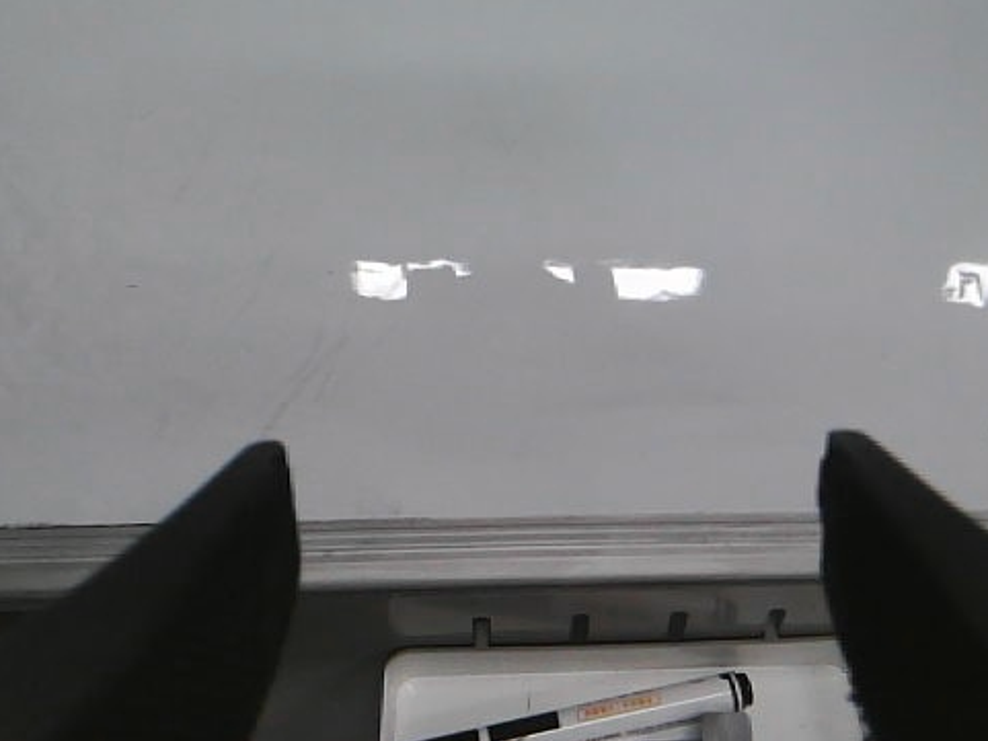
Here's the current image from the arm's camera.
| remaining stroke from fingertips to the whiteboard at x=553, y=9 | 19.8 centimetres |
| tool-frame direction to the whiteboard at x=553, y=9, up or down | up |
